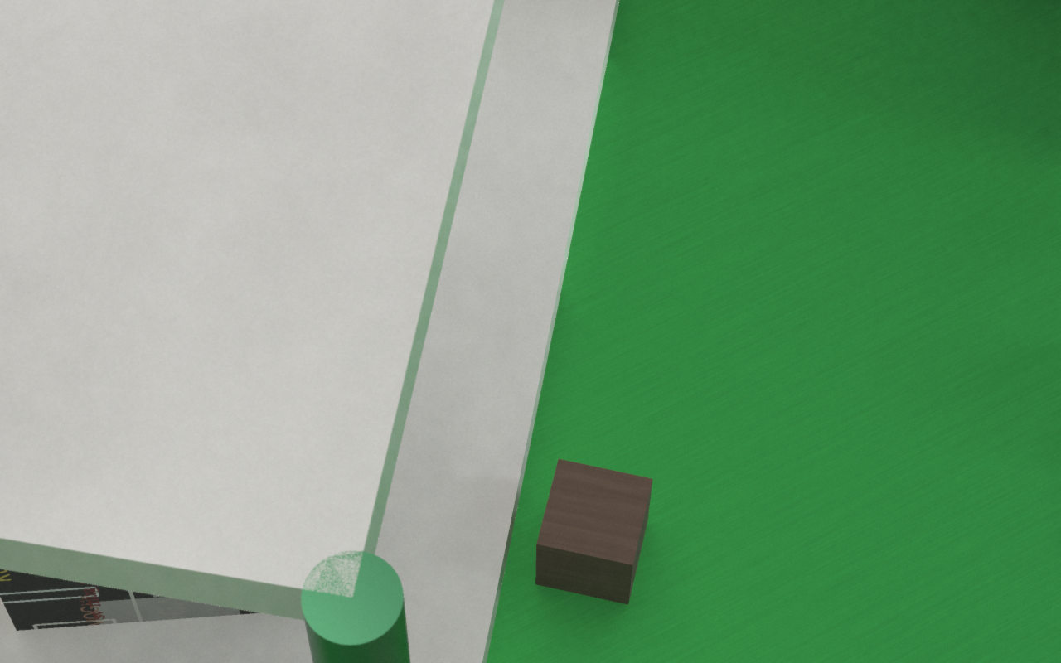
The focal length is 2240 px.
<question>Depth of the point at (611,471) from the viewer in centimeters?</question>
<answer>That's 64.6cm.</answer>
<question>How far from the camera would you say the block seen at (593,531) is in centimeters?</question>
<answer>Roughly 63.6cm from the viewpoint.</answer>
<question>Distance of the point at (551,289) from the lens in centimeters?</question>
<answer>69.4cm.</answer>
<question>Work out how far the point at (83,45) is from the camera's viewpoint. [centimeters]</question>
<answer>41.5cm or so.</answer>
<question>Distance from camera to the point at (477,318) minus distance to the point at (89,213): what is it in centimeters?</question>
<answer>Roughly 29.3cm.</answer>
